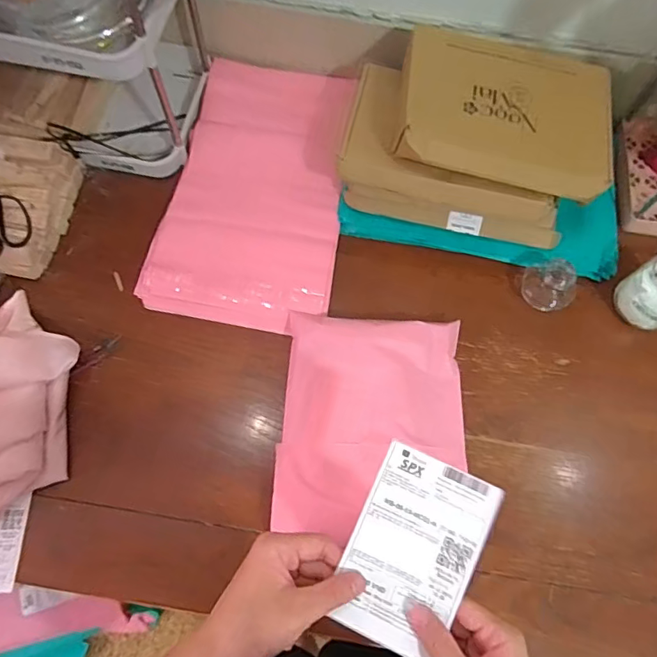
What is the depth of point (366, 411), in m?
0.623
